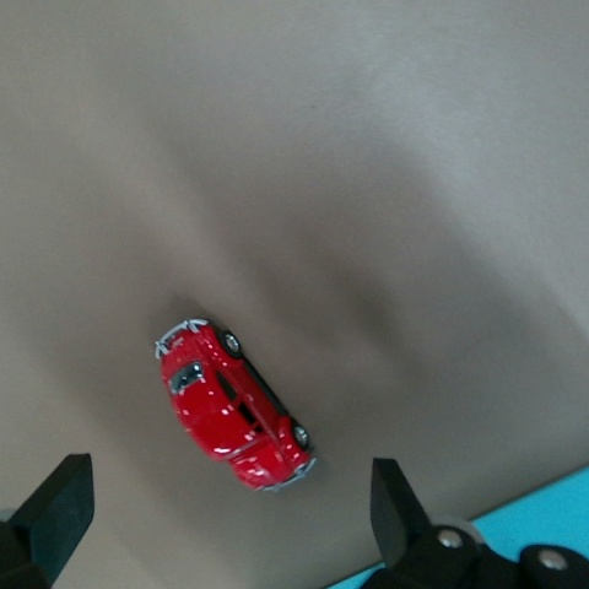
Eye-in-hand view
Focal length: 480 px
The lateral offset of the toy at (225, 405) from the gripper fingertips is 11 millimetres left.
The toy at (225, 405) has a depth from the camera of 252 millimetres.
